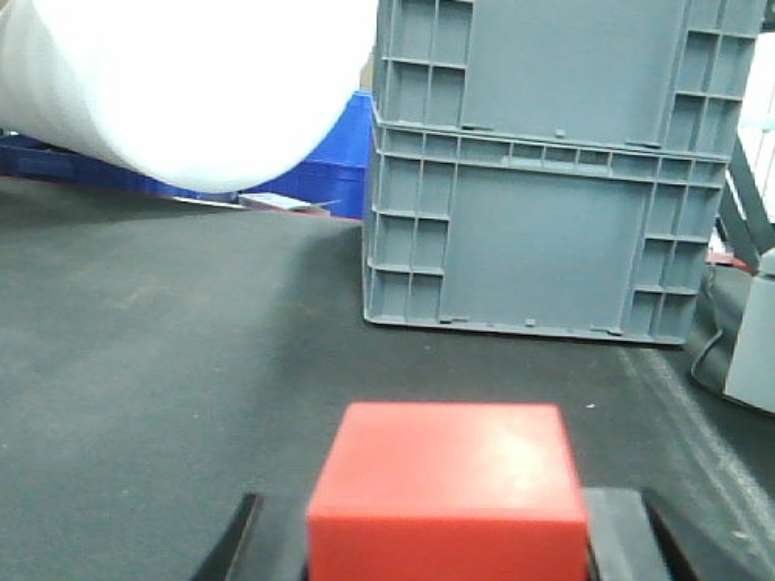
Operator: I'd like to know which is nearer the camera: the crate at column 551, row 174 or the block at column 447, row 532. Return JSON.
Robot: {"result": "block"}
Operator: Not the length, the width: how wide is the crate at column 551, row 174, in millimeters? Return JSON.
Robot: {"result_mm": 217}
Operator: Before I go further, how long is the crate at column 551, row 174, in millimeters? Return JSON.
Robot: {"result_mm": 388}
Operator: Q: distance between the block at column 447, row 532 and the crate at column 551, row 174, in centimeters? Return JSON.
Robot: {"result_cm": 80.6}
